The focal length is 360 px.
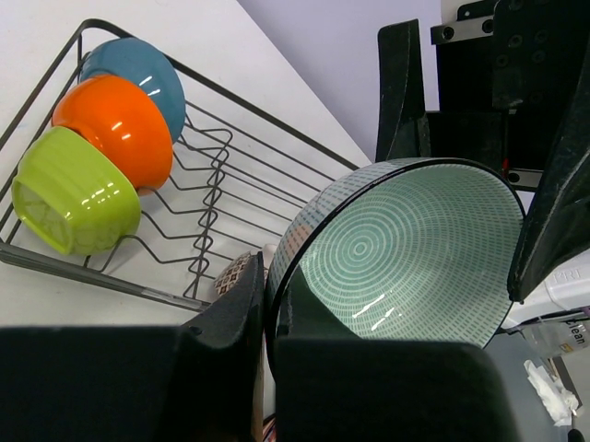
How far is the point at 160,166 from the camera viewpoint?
32.9 cm

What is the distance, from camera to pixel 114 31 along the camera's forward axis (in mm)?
371

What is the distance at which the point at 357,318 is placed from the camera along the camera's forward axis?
0.169 metres

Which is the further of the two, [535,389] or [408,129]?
[535,389]

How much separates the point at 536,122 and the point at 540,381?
0.910 metres

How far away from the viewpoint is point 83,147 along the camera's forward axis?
0.269 m

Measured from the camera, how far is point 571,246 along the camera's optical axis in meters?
0.152

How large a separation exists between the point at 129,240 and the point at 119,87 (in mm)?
159

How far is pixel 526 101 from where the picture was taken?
167 mm

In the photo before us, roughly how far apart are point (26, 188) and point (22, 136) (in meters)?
0.149

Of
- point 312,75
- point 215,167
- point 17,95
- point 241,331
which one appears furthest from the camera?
point 312,75

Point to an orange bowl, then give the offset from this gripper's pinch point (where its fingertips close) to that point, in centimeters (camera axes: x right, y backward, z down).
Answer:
(115,130), offset (-14.1, -14.6, -9.4)

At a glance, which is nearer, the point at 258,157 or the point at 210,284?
the point at 210,284

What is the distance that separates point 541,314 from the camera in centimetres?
45.8

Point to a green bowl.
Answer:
(74, 194)

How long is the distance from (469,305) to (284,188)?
16.85 inches

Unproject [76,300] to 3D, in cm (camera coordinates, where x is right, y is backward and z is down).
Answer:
(-20.3, -33.5, 7.3)

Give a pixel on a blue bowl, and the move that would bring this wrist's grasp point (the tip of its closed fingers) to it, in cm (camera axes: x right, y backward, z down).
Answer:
[138,69], offset (-13.7, -18.1, -16.0)

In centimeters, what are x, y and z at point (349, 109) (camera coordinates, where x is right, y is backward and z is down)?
(12.1, -77.6, -24.6)

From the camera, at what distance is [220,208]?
477 mm
